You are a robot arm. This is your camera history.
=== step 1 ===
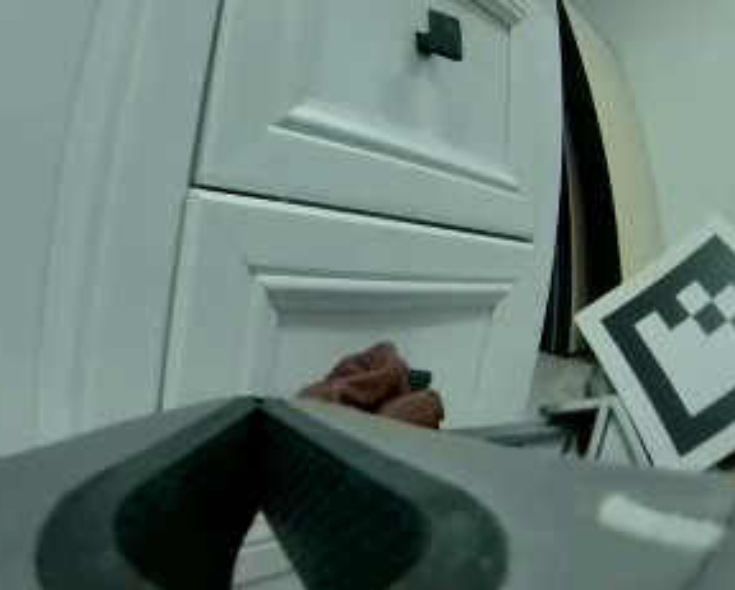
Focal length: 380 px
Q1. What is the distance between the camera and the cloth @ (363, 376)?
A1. The camera is 19.6 cm from the cloth @ (363, 376).

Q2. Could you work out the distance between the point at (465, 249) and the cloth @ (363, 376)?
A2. About 12.1 cm apart.

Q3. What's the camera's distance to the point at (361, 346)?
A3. 22.7 cm.

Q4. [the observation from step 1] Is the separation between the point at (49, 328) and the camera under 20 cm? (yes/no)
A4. Yes

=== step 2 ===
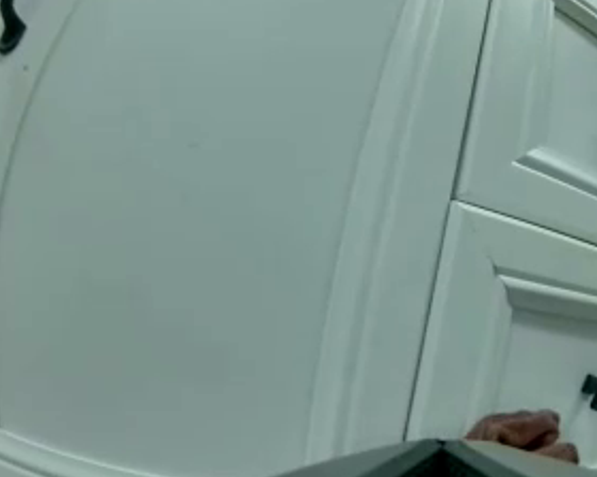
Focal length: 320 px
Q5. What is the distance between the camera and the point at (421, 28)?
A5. 16.3 cm, roughly.

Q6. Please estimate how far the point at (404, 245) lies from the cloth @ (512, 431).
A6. Somewhere around 12.3 cm.

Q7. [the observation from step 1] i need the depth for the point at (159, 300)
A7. About 14.2 cm.

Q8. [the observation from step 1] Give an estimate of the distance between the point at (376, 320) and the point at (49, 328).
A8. approx 16.8 cm

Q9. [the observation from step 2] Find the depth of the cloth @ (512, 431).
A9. Somewhere near 12.9 cm.

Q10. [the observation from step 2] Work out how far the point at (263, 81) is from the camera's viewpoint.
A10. The depth is 16.7 cm.

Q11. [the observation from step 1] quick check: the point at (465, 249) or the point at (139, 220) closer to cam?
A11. Looks like the point at (139, 220).

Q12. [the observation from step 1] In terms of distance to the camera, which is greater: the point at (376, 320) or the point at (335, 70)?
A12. The point at (376, 320) lies farther out.

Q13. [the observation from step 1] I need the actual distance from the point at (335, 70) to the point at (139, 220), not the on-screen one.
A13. About 13.0 cm.

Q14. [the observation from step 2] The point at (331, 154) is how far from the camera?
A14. About 16.2 cm.

